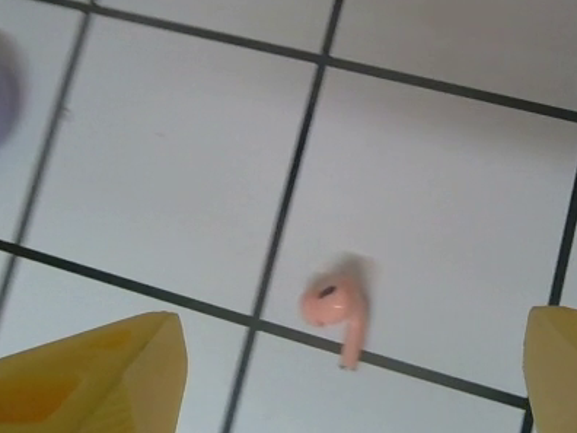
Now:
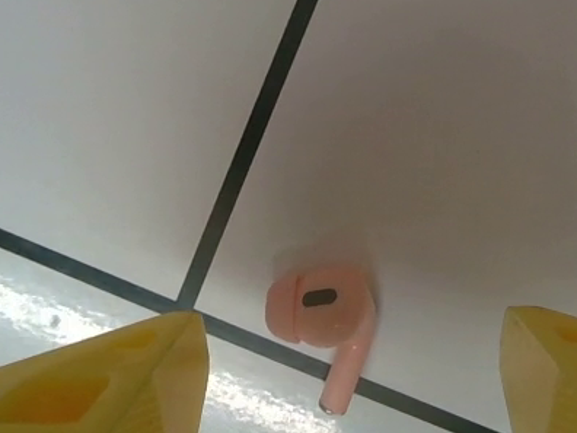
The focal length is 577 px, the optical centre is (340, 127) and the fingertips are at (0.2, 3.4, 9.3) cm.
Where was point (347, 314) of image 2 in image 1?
[342, 299]
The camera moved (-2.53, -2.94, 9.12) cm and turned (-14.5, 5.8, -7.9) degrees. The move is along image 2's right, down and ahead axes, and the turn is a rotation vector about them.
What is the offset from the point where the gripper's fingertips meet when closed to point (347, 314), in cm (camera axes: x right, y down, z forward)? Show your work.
In image 1: (342, 299)
Lens distortion: small
Corrected for the turn = (342, 299) rotated by (14.5, -5.8, 7.9) degrees = (271, 144)
Parallax in y = 144 - 314 = -170 px
Pixels from centre = 144 - 127 = 17 px
Depth = (focal length * move down - pixels from centre * move ahead) / parallax = (577 * (-2.94) - 17 * 9.12) / (-170) = (-1696.38 - 155.04) / (-170) = -1851.42 / (-170) = 10.9 cm
Right of the camera = (x - centre x) * depth / focal length = (347 - 340) * 10.9 / 577 = 0.1 cm
Down from the camera = (y - centre y) * depth / focal length = (314 - 127) * 10.9 / 577 = 3.5 cm
From the fingertips = (right, down, depth) - fingertips = (0.1, 3.5, 10.9) - (0.2, 3.4, 9.3) = (-0.1, 0.1, 1.6) cm
Between the fingers? maybe
